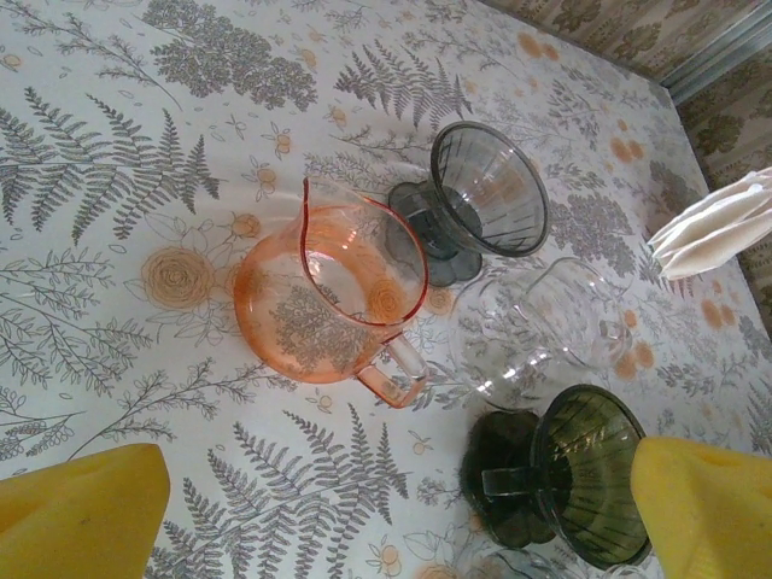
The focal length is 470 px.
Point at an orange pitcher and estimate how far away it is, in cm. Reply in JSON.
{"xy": [360, 296], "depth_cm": 33.4}
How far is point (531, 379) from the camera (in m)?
0.38
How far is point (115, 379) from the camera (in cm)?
24.4
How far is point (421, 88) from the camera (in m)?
0.45
